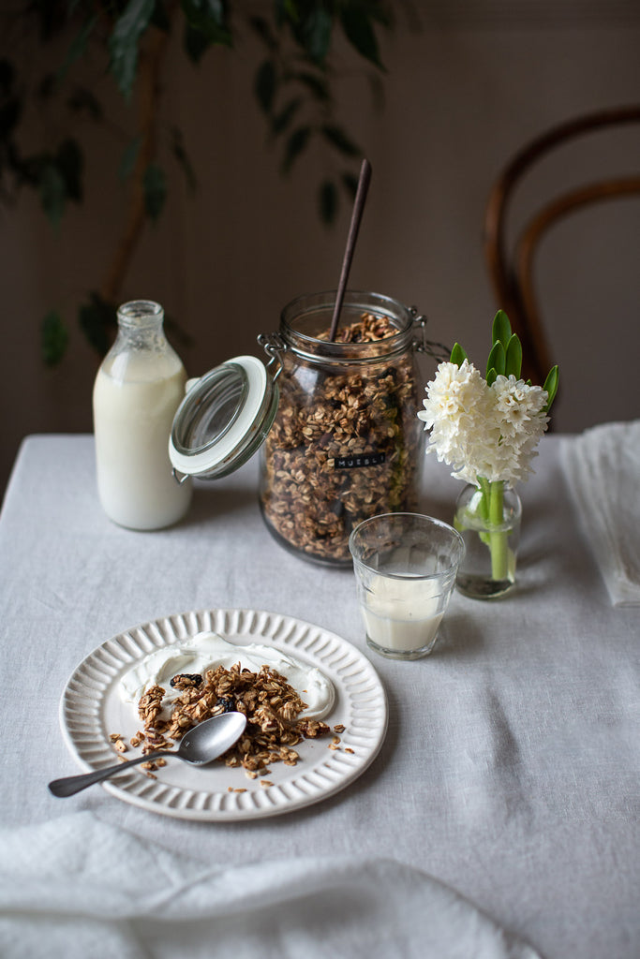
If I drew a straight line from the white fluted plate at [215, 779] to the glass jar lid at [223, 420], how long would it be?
Measured in 3D, the distance from the white fluted plate at [215, 779] to the glass jar lid at [223, 420] is 29.3 centimetres.
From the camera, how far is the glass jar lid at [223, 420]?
The estimated depth of the glass jar lid at [223, 420] from the camera is 106.3 centimetres.
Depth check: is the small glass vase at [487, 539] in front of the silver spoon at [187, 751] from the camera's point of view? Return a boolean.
false
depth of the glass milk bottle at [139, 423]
The glass milk bottle at [139, 423] sits 110.2 centimetres from the camera.
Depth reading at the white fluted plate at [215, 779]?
The white fluted plate at [215, 779] appears at a camera distance of 89.9 centimetres.
